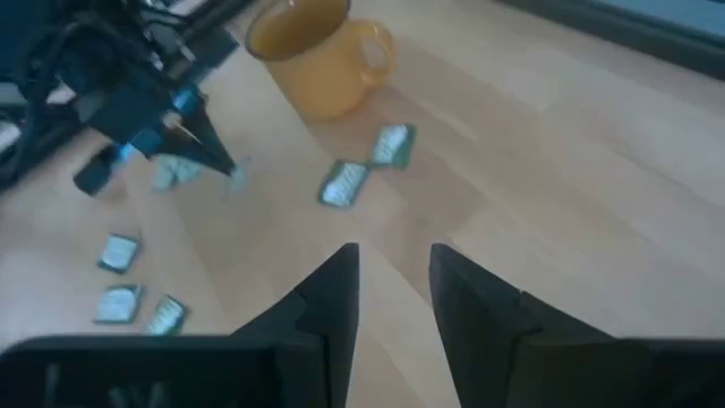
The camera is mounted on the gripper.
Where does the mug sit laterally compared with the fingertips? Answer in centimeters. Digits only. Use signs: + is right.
-6.2
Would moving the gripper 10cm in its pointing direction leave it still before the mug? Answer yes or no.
Yes
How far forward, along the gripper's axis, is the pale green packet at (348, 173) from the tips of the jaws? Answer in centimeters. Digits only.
24.8
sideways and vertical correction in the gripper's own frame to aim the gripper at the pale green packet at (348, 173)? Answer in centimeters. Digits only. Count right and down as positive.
[-2.4, 4.3]
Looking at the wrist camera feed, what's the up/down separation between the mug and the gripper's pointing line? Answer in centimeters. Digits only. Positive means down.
-5.9
